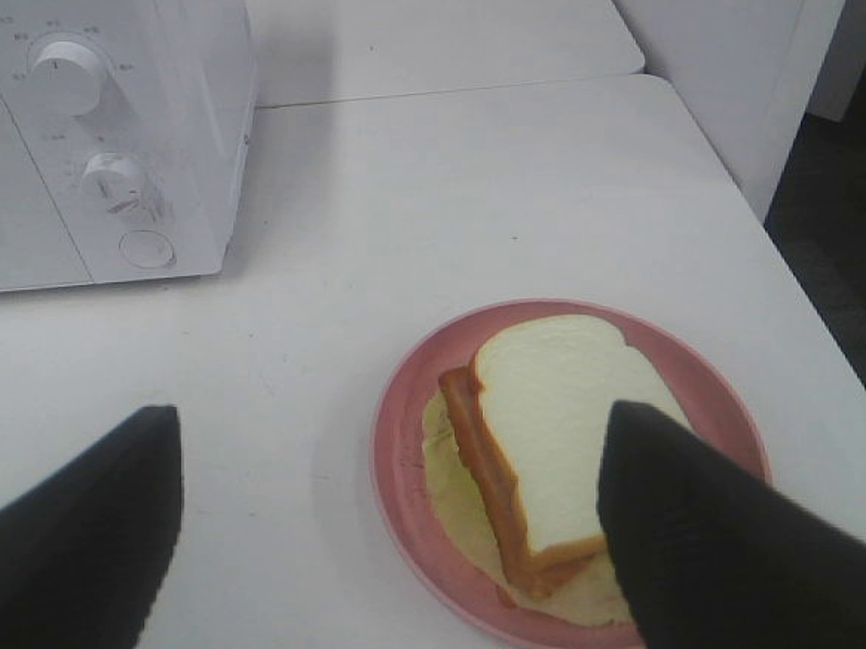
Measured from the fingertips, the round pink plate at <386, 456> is 12.1 inches away.
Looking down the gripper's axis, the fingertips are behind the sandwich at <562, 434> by 8.8 inches.
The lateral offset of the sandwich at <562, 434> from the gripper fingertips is 3.6 inches right.
